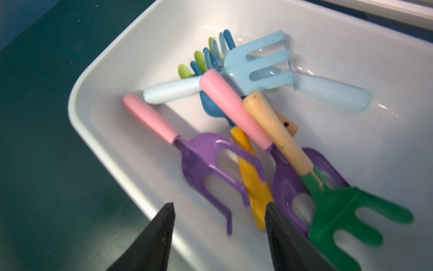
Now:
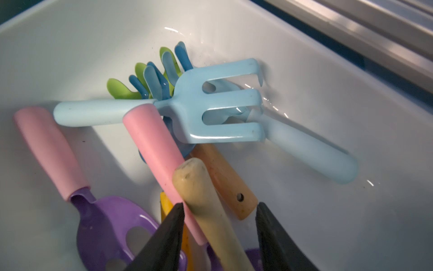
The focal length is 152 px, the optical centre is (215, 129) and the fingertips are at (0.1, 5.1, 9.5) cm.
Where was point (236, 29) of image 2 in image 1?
[260, 16]
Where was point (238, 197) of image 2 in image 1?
[284, 124]
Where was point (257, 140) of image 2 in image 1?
[292, 83]
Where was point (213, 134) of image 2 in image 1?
[259, 84]
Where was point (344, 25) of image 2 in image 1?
out of view
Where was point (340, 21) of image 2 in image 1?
out of view
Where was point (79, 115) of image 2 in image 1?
[162, 93]
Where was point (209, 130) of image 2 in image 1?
[256, 83]
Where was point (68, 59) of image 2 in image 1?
[146, 59]
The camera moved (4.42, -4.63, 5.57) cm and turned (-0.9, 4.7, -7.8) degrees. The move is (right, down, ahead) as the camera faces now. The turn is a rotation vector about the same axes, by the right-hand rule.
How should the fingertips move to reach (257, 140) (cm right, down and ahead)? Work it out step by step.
Match in image 1: (292, 83)
Lens distortion: small, but non-square pixels can throw off triangulation
Depth ~ 11.9 cm
Right of the camera = (x - centre x) * depth / focal length = (257 - 215) * 11.9 / 152 = 3.3 cm
Down from the camera = (y - centre y) * depth / focal length = (140 - 129) * 11.9 / 152 = 0.9 cm
From the fingertips = (right, down, depth) - fingertips = (3.3, 0.9, 11.9) - (0.1, 5.1, 9.5) = (3.2, -4.2, 2.4) cm
Would the fingertips close on that exact spot? no
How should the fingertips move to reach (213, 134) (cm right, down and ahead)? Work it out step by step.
Match in image 1: (259, 84)
Lens distortion: small, but non-square pixels can throw off triangulation
Depth ~ 12.1 cm
Right of the camera = (x - centre x) * depth / focal length = (213 - 215) * 12.1 / 152 = -0.2 cm
Down from the camera = (y - centre y) * depth / focal length = (134 - 129) * 12.1 / 152 = 0.4 cm
From the fingertips = (right, down, depth) - fingertips = (-0.2, 0.4, 12.1) - (0.1, 5.1, 9.5) = (-0.3, -4.7, 2.6) cm
Would the fingertips close on that exact spot? no
